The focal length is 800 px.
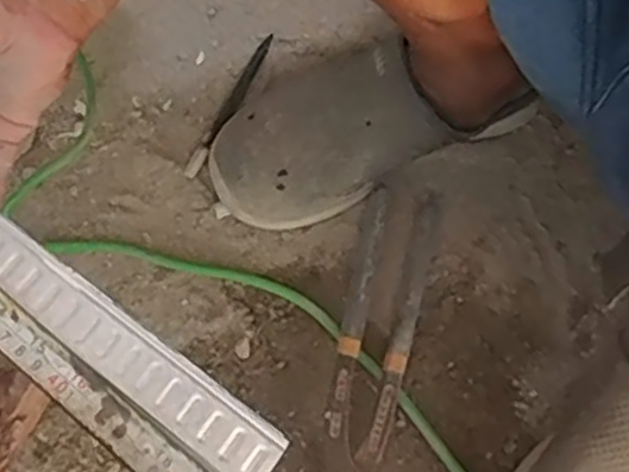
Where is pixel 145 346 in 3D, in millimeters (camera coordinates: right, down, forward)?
(-78, 50, 372)

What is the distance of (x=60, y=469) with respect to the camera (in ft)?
1.60

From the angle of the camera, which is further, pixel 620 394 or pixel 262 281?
pixel 262 281

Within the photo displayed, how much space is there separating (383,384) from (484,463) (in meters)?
0.08

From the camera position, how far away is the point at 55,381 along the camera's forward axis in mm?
362

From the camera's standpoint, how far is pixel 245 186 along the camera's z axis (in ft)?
1.71

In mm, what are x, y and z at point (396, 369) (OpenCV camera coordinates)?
(51, 83, 525)

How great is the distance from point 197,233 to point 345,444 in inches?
6.55

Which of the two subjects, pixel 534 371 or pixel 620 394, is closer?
pixel 620 394

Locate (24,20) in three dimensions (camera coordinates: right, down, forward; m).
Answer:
(-0.141, -0.104, 0.374)

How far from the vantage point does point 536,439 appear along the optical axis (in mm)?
534

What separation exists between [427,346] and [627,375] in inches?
4.83

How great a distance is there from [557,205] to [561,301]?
0.07 m

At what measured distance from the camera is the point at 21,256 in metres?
0.37

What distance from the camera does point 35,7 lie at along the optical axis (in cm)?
37.4

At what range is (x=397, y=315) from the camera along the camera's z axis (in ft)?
1.77

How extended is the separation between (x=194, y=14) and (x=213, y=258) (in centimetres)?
20.3

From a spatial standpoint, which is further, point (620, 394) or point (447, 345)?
point (447, 345)

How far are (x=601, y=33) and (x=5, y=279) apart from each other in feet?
0.99

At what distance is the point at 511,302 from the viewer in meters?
0.56

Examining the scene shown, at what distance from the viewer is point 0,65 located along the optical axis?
386 millimetres
